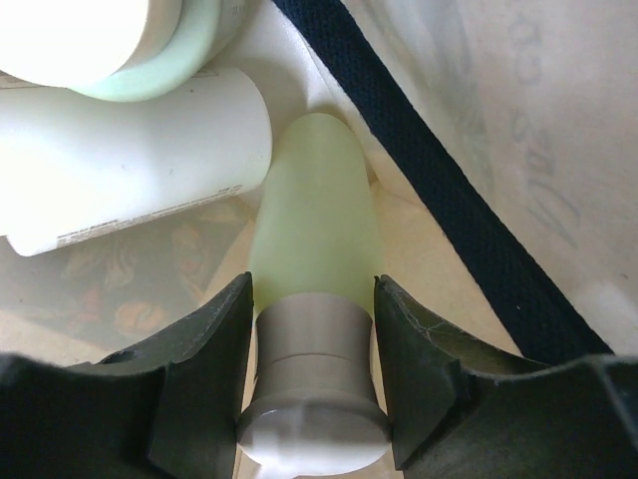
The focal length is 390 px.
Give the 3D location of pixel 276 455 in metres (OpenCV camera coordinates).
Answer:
(-0.011, 0.057, 0.103)

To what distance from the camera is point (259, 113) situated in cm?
19.3

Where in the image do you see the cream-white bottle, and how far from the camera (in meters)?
(140, 160), 0.159 meters

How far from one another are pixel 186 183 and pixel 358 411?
0.13 meters

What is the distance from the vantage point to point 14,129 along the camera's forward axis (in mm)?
131

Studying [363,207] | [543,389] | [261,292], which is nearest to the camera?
[543,389]

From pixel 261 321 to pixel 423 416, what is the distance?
6.1cm

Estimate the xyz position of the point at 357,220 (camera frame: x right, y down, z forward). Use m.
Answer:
(0.016, -0.009, 0.161)

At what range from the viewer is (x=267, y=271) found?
0.459ft

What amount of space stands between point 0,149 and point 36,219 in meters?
0.03

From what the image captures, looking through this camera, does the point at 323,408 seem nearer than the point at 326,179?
Yes

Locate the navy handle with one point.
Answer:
(429, 170)

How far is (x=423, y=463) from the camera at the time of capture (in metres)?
0.08

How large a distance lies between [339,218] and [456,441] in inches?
4.07

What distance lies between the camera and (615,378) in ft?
0.11

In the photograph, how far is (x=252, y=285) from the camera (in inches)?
5.38

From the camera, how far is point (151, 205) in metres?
0.17

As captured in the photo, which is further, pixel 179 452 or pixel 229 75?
pixel 229 75

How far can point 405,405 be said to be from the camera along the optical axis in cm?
8.9
